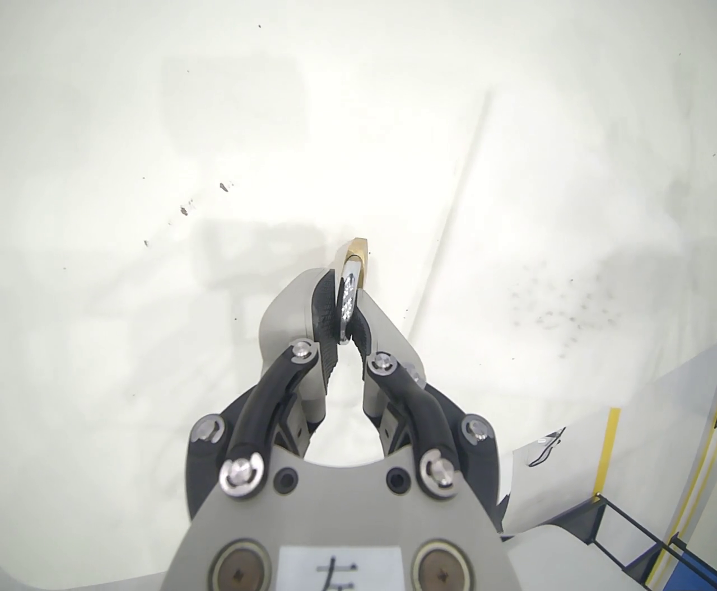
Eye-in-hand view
* **more distant: the surface at [287, 116] or the surface at [587, 383]:** surface at [587, 383]
* **the surface at [587, 383] / the surface at [105, 454] distance (inches):** 15.9
* **shallower of the surface at [339, 519] and the surface at [446, 240]:** surface at [339, 519]
* **the surface at [387, 249] depth value (inches):** 6.7
* **the surface at [105, 454] depth (from camera) (inches):** 6.2
